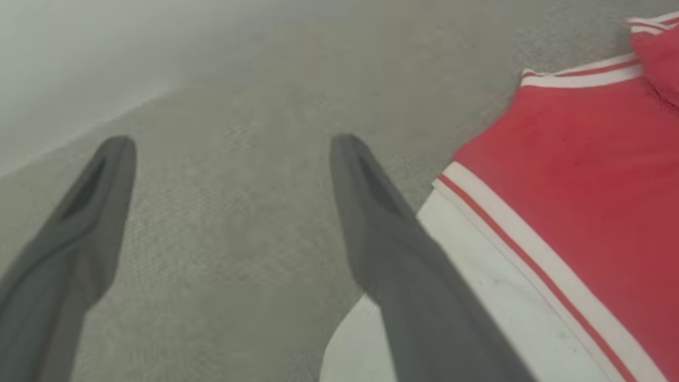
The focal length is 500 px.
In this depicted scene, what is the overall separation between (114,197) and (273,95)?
0.771 feet

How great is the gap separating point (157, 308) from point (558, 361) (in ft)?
0.60

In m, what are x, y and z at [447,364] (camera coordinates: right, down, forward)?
(0.013, 0.021, 0.066)

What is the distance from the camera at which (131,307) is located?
0.815 ft

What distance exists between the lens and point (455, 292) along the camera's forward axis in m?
0.07

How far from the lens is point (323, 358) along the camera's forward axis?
238 millimetres

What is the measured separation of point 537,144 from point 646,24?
0.12m

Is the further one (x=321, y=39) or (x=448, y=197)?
(x=321, y=39)

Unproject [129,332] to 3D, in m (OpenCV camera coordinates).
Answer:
(-0.105, 0.071, 0.244)

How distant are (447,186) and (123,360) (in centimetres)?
18.4

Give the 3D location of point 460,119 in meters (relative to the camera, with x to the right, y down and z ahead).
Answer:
(0.067, -0.041, 0.291)

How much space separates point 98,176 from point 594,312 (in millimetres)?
223

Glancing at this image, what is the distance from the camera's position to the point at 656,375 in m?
0.22

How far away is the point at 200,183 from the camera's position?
279 millimetres

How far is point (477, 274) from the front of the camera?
25.0 centimetres

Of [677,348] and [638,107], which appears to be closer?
[677,348]

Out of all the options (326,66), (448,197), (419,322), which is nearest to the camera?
(419,322)

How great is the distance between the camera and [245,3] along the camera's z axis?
0.50m

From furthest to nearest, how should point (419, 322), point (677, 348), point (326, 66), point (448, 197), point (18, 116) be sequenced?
point (18, 116) → point (326, 66) → point (448, 197) → point (677, 348) → point (419, 322)

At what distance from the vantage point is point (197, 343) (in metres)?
0.24

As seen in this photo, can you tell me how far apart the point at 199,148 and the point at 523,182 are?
0.586 feet

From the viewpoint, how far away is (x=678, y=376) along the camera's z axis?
0.721ft
